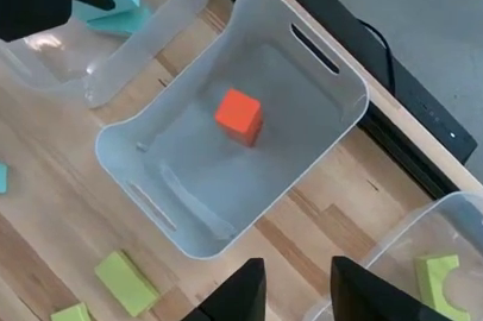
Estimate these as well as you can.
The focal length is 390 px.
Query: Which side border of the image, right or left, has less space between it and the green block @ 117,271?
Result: Left.
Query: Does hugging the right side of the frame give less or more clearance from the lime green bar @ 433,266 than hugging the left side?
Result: Less.
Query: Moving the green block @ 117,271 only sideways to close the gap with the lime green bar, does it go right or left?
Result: Right.
